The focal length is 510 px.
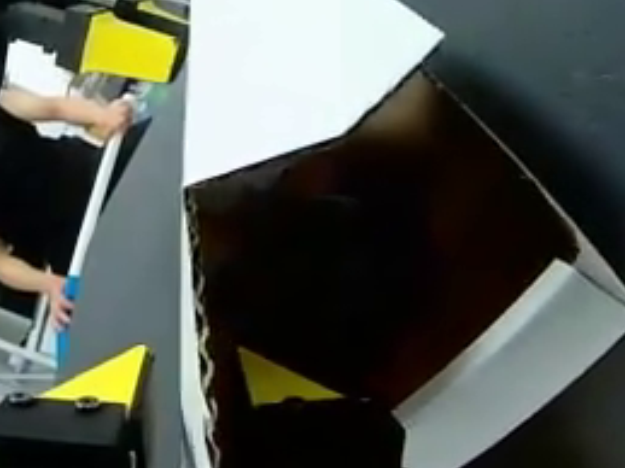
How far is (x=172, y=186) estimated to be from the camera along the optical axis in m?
0.457

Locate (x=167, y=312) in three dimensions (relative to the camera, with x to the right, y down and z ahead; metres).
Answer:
(-0.100, 0.057, 0.348)

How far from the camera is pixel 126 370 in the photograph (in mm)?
101

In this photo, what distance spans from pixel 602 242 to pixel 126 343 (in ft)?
1.243

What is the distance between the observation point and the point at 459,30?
0.611ft

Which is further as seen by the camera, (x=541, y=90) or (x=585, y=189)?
(x=541, y=90)

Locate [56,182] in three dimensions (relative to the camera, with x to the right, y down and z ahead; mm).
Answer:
(-699, -134, 1270)

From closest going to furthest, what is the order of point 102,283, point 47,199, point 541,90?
1. point 541,90
2. point 102,283
3. point 47,199

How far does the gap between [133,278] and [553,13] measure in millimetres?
413

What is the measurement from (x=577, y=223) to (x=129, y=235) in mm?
501

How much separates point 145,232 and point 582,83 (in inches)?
16.77

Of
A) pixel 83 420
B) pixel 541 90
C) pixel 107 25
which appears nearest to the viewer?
pixel 83 420

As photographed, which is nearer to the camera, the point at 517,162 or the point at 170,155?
the point at 517,162

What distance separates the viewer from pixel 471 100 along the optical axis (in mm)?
171

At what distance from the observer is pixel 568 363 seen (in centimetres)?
10.6

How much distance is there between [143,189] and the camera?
56.1 centimetres

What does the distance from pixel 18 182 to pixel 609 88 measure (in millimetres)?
1385

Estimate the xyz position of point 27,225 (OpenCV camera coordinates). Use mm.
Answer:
(-771, -8, 1239)

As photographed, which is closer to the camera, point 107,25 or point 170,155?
point 107,25

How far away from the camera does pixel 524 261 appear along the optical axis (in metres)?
0.131

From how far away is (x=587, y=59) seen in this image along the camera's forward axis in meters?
0.130

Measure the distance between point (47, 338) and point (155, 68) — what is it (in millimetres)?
3086

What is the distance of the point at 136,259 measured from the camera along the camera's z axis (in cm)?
47.5
